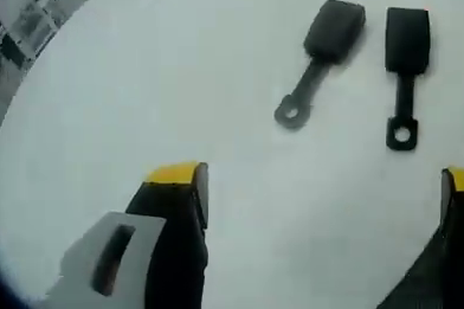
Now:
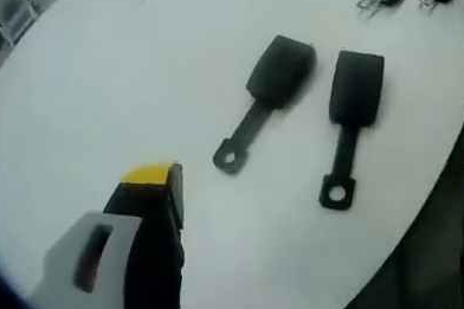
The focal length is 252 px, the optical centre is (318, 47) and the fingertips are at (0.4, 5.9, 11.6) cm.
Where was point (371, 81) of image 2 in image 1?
[419, 35]
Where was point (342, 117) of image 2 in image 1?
[398, 66]
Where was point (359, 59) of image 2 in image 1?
[407, 14]
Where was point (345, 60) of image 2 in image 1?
[394, 16]
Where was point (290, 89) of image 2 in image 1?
[345, 46]
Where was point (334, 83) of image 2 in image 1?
[387, 36]
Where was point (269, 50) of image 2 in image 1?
[322, 12]
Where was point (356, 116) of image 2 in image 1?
[411, 67]
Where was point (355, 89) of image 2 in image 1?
[405, 42]
